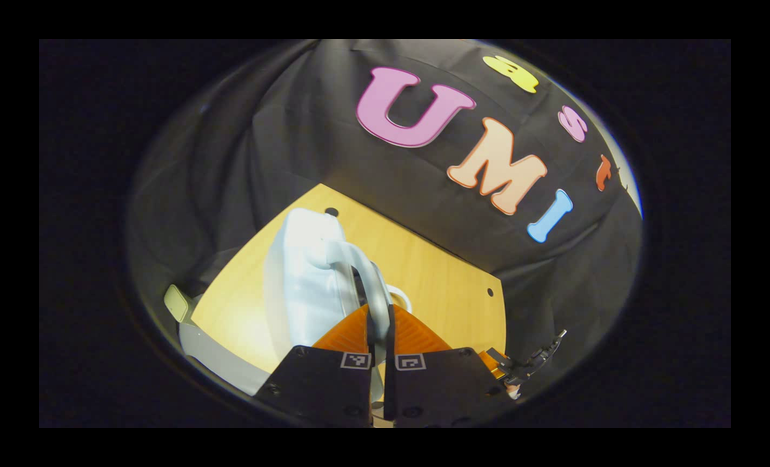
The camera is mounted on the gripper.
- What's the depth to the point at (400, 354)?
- 0.067 metres
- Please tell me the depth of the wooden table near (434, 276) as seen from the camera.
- 0.623 metres
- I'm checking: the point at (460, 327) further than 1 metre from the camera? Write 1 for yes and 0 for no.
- 0
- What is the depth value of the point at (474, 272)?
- 0.747 metres
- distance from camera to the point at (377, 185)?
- 0.612 metres
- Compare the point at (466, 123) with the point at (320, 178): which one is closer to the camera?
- The point at (466, 123)
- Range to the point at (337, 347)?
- 0.074 metres
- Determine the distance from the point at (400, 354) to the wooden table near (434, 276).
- 0.593 metres
